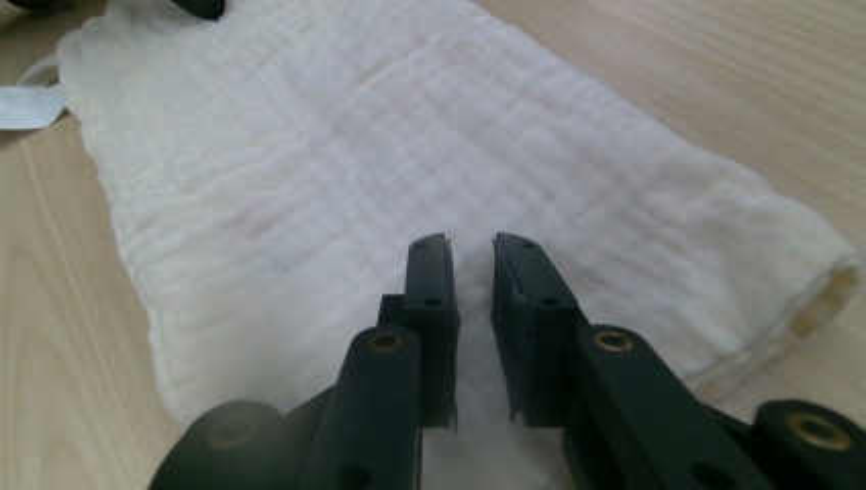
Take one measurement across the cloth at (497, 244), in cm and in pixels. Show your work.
Actual size: about 19.9 cm
Edge pixels: (117, 244), (848, 244)
Size in pixels = 848 - 117 = 731 px
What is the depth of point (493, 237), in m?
0.107
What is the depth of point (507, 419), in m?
0.087
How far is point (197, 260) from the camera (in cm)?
13.2
